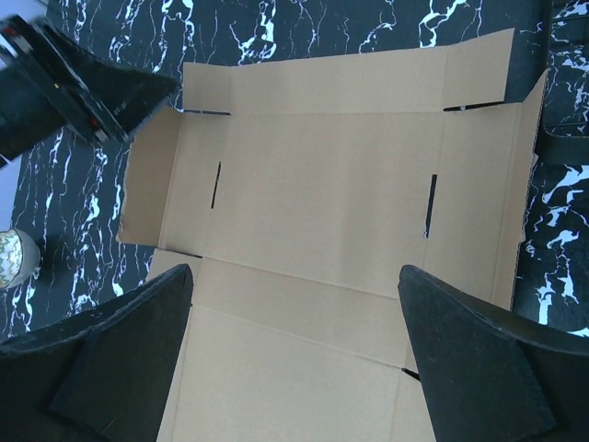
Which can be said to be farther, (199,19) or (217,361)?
(199,19)

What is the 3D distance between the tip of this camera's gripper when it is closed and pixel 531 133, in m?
0.222

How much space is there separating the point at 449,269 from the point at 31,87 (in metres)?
0.375

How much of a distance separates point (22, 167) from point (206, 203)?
45.9 centimetres

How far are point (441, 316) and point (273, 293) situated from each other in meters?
0.301

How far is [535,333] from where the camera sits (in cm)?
7.7

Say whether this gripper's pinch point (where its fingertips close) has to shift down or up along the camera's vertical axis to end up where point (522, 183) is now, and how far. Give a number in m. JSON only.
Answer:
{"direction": "up", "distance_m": 0.051}

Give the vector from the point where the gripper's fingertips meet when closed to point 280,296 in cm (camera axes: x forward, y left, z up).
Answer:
(24.1, 1.8, -5.8)

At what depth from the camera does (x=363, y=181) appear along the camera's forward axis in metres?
0.365

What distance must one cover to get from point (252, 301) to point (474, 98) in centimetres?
30.3

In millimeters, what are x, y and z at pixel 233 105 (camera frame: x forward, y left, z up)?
(454, 82, 151)

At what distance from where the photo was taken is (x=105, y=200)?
54.4 cm

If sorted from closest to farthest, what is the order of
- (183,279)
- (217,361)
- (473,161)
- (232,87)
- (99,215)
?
(183,279) → (473,161) → (217,361) → (232,87) → (99,215)

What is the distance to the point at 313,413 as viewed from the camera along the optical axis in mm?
357

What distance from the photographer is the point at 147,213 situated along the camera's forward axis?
45.4cm

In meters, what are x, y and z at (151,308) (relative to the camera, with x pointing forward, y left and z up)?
(0.108, 0.044, -0.025)

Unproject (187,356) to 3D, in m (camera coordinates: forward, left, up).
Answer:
(0.435, 0.135, -0.160)

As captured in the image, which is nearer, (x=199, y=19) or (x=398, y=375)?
(x=398, y=375)

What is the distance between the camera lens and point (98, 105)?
0.992ft

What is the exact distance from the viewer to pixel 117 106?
31.7cm

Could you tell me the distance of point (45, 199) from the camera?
2.027ft

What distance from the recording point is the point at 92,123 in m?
0.306

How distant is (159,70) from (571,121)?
507 millimetres

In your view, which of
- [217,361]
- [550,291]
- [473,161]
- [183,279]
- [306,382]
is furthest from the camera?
[217,361]

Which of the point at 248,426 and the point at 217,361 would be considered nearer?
the point at 248,426

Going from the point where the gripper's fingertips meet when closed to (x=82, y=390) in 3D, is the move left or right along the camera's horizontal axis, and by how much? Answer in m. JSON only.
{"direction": "left", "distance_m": 0.043}

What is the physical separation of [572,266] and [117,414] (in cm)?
32.4
